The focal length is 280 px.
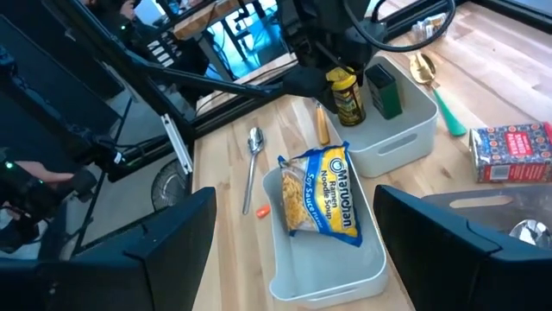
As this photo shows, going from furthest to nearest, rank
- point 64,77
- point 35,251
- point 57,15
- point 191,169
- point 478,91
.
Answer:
point 64,77 → point 35,251 → point 191,169 → point 57,15 → point 478,91

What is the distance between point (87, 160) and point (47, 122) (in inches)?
4.85

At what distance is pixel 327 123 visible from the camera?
568 millimetres

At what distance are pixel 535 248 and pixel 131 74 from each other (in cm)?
67.6

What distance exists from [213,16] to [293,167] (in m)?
1.416

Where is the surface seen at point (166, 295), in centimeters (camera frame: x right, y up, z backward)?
(-2.6, -3.4, -6.8)

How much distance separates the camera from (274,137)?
2.017 ft

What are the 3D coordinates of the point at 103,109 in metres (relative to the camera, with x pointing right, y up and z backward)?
(-2.001, 0.526, -3.266)

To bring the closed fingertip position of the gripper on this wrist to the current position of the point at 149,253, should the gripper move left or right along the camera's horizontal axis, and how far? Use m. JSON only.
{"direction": "left", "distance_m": 0.038}

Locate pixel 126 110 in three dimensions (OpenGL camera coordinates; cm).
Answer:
(-185.3, 55.3, -350.7)

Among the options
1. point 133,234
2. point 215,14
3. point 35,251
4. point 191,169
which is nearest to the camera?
point 133,234

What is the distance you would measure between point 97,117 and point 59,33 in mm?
927

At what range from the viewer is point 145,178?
2.369 meters

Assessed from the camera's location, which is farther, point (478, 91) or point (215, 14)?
point (215, 14)

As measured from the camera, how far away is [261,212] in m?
0.497

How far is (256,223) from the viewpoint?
493 mm

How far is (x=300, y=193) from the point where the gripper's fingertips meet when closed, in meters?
0.296

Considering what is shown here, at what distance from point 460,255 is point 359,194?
1.161 feet

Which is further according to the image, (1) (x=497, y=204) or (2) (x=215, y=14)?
(2) (x=215, y=14)

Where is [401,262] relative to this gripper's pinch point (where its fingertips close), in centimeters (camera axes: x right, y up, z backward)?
(3.0, -1.6, 1.9)

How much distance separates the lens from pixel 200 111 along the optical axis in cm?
82.4

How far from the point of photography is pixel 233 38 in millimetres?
2824

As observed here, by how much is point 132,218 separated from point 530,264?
235.6 centimetres

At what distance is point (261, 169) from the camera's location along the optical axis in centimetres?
57.0

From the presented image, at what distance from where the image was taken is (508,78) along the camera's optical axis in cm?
45.2

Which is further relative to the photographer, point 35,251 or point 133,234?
point 35,251

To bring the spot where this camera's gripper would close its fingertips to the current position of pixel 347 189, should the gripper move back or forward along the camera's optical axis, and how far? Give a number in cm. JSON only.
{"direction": "forward", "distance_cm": 27.2}
